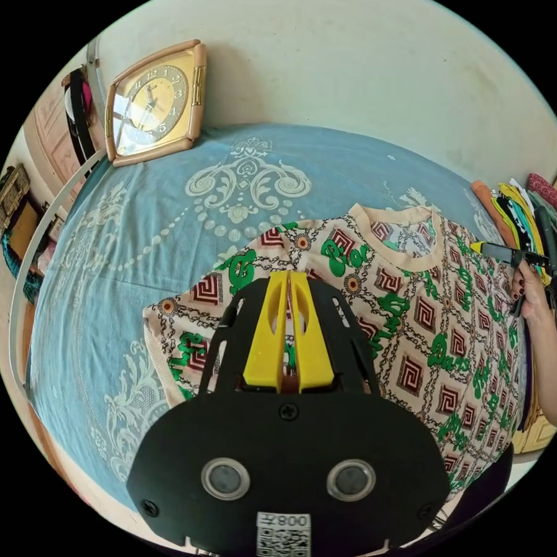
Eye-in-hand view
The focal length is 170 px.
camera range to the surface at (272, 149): 344 millimetres
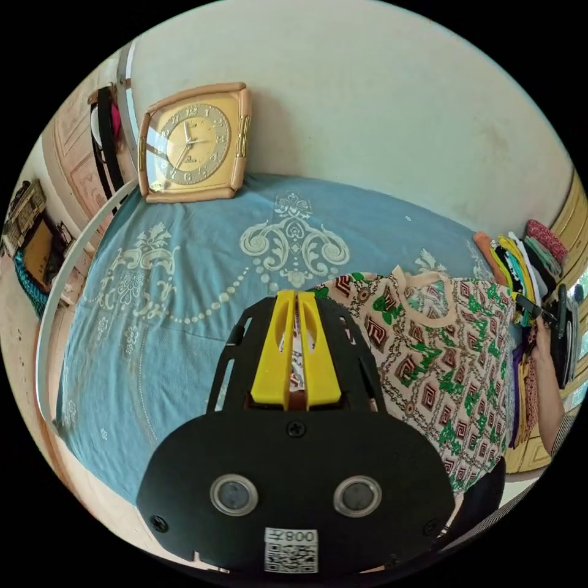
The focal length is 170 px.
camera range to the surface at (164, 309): 267 millimetres
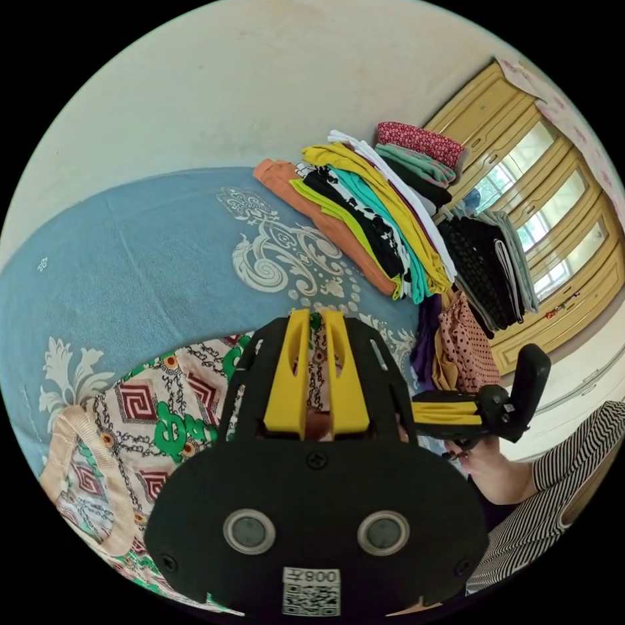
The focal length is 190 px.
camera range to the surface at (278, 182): 358 millimetres
